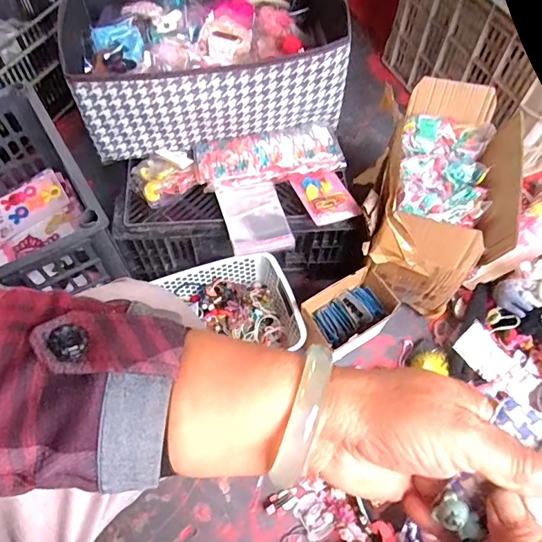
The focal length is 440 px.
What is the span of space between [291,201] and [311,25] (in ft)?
1.08

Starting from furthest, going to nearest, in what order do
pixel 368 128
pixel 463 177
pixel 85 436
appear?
pixel 368 128, pixel 463 177, pixel 85 436

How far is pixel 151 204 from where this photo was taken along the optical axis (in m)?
0.67

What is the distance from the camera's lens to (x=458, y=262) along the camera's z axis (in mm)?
636

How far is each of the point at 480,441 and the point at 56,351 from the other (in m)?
0.20

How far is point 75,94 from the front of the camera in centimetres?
60.7

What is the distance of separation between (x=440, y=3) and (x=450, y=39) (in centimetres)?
7.9

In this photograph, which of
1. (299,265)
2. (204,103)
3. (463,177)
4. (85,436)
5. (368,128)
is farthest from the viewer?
(368,128)

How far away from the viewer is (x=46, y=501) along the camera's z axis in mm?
287

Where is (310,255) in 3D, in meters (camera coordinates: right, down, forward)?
(0.070, -0.027, 0.780)

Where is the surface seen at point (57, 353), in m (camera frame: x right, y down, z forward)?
(-0.099, 0.038, 0.201)

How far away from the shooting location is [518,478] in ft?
0.64

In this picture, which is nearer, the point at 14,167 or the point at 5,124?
the point at 5,124

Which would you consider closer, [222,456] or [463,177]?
[222,456]

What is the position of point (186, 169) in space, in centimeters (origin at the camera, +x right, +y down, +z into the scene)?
(-13.2, -15.9, 68.3)

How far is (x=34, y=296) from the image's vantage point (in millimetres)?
233

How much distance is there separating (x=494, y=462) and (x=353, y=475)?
64mm

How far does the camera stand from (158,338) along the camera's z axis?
8.34 inches

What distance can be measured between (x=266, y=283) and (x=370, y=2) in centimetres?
110.9

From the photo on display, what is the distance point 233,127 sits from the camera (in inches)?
27.31

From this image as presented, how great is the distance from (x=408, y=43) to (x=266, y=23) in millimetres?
511

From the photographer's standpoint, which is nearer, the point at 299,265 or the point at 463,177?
the point at 463,177

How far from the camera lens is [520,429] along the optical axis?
21.1 cm
